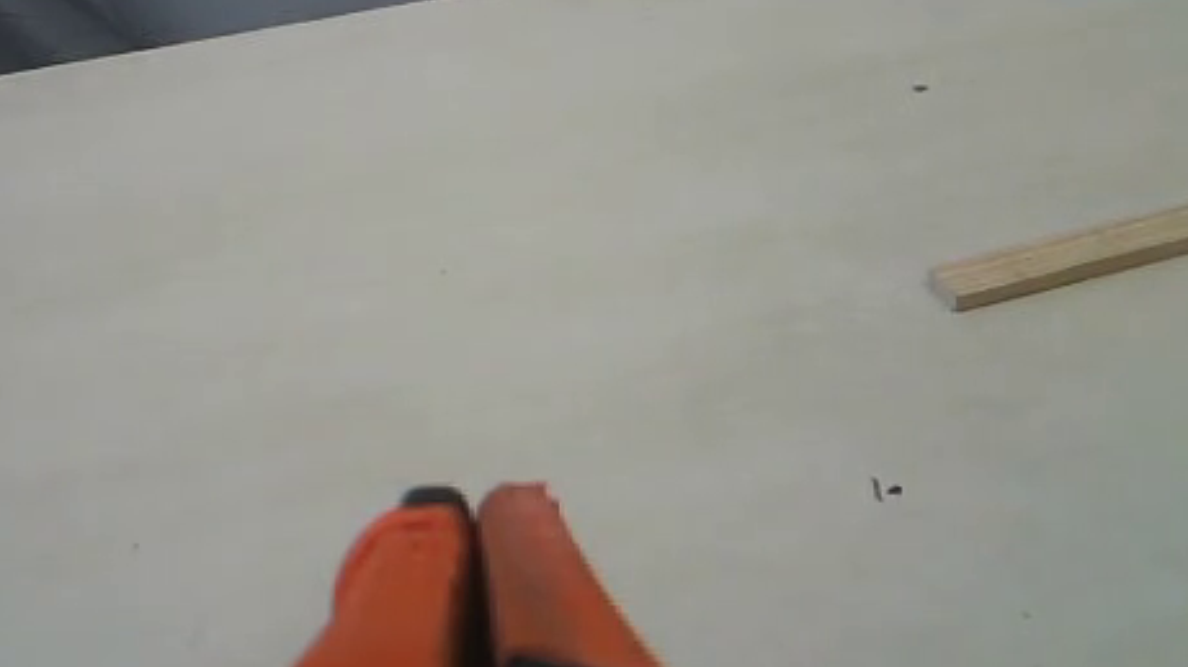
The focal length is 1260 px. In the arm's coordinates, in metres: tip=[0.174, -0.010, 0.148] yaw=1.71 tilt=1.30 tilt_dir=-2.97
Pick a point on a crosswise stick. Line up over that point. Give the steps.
Crosswise stick: pixel (1096, 251)
Spot straight below the gripper: below the image
Offset right in the image ≈ 0.190 m
Offset up in the image ≈ 0.259 m
Image right, in the arm's axes = (cos(yaw), sin(yaw)) = (cos(1.71), sin(1.71)) = (-0.139, 0.990)
Image up, in the arm's axes = (-sin(yaw), cos(yaw)) = (-0.990, -0.139)
Move = offset right · image right + offset up · image up = 0.190 · (-0.139, 0.990) + 0.259 · (-0.990, -0.139) = (-0.283, 0.152) m
New position = tip + move = (0.174, -0.010) + (-0.283, 0.152) = (-0.109, 0.142) m
Distance to move = √((-0.283)² + 0.152²) = 0.321 m
Already lined up (within 0.02 m)? 0.321 ≥ 0.02, so no
